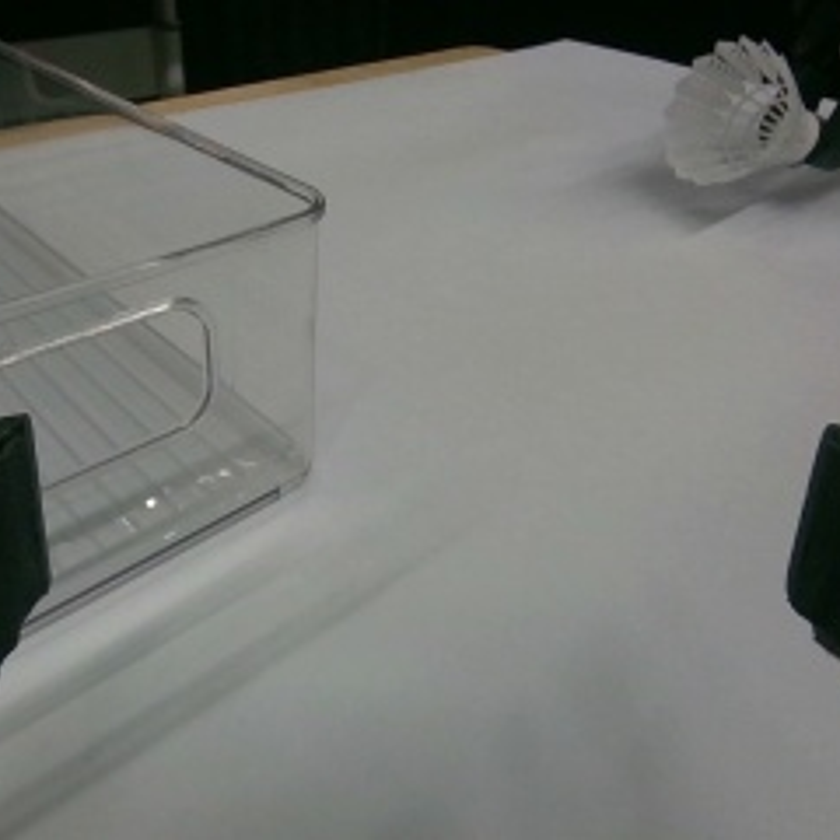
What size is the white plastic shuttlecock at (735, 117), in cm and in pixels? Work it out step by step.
Real size ≈ 5.8 cm
Edges: (717, 51), (751, 172)
Size in the image = sqrt((751 - 717)^2 + (172 - 51)^2) = 126 px
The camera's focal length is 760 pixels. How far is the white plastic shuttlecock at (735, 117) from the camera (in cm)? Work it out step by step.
Distance = focal length * real size / size in the image = 760 * 5.8 / 126 = 35.0 cm
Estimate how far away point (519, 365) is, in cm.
25.9
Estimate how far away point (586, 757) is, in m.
0.151
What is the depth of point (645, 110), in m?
0.503
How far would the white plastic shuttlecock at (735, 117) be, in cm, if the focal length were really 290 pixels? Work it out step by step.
Distance = focal length * real size / size in the image = 290 * 5.8 / 126 = 13.3 cm
